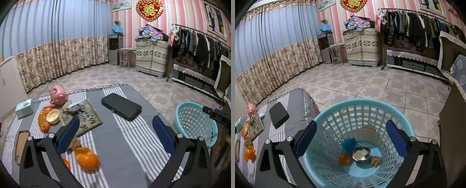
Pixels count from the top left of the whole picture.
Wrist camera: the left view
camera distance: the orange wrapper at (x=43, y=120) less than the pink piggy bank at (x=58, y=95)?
yes

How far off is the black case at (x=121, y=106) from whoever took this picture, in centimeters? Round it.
33 cm, roughly.

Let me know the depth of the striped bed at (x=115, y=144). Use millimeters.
About 208 mm.

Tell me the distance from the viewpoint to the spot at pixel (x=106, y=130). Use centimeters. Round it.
25 cm from the camera.

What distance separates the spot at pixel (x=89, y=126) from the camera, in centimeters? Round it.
About 25 cm from the camera.

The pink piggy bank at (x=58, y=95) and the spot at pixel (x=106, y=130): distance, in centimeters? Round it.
It comes to 24 cm.

